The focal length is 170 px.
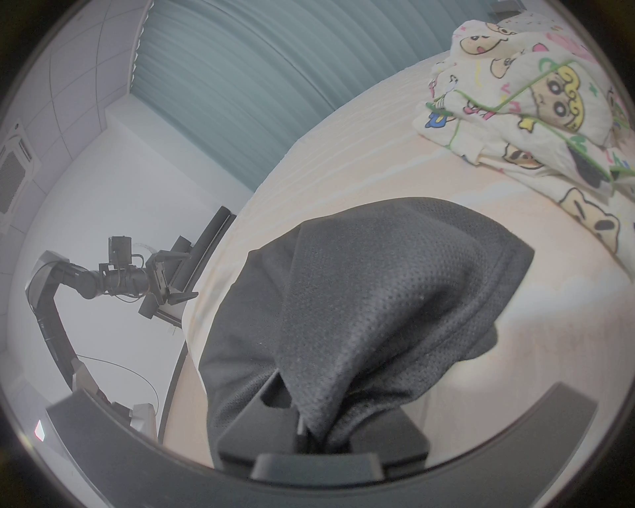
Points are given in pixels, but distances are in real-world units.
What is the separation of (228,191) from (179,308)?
1.622 metres

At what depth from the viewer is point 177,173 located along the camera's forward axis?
1.646 metres

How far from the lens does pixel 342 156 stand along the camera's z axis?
0.291 metres

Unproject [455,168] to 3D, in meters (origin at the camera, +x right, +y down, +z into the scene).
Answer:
(0.115, -0.071, 0.108)

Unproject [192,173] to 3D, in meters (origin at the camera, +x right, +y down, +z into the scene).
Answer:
(-1.551, -1.010, 1.733)

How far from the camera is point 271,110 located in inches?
50.80

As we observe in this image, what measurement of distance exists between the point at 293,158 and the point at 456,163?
2.369 feet

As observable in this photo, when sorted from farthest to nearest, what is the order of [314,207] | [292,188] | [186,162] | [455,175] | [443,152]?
[186,162] → [292,188] → [314,207] → [443,152] → [455,175]

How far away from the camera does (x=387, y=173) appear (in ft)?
0.556

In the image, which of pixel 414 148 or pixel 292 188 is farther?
pixel 292 188

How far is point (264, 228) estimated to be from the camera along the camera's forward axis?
1.179ft

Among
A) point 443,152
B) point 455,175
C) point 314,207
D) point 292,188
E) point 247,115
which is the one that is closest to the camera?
point 455,175

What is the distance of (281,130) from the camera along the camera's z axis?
1456 mm

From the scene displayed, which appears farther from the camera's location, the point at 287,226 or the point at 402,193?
the point at 287,226

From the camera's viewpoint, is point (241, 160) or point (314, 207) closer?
point (314, 207)

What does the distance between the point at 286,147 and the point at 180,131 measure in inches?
61.18

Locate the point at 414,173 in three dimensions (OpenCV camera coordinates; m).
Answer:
(0.093, -0.077, 0.140)

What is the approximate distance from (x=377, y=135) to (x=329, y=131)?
0.386 metres

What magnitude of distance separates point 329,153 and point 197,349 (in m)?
0.513

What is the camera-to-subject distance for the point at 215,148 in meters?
1.772

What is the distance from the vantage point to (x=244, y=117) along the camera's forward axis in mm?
1384

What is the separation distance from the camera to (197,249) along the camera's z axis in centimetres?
181.4

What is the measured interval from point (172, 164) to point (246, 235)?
2.177m
